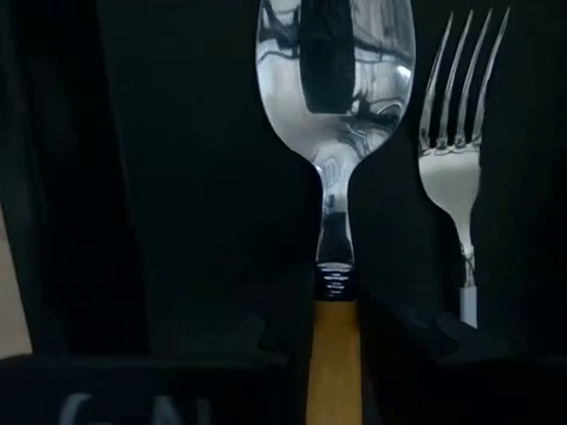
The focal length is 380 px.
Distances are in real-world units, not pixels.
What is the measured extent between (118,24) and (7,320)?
0.309ft

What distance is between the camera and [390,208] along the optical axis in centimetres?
12.4

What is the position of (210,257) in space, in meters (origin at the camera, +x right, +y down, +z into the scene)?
(-0.022, 0.014, 0.120)

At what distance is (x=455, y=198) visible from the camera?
0.122 meters

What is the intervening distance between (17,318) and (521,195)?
0.550 feet

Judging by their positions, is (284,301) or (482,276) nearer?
(284,301)

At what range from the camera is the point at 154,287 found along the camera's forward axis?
4.66 inches

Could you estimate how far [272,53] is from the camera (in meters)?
0.108

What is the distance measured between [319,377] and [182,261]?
0.173 ft

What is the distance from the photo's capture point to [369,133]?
0.360 feet

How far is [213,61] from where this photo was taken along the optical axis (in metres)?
0.110

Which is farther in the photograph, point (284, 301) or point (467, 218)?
point (467, 218)

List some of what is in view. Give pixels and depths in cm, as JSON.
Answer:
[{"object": "fork", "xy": [464, 141], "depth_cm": 12.0}, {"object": "orange handle", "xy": [334, 309], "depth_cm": 10.5}, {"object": "spoon", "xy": [334, 71], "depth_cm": 10.7}]

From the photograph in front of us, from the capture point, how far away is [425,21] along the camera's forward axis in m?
0.113

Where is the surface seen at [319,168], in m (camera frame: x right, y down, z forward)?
(0.011, -0.013, 0.111)

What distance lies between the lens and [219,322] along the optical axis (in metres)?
0.124

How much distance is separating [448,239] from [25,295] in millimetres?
130
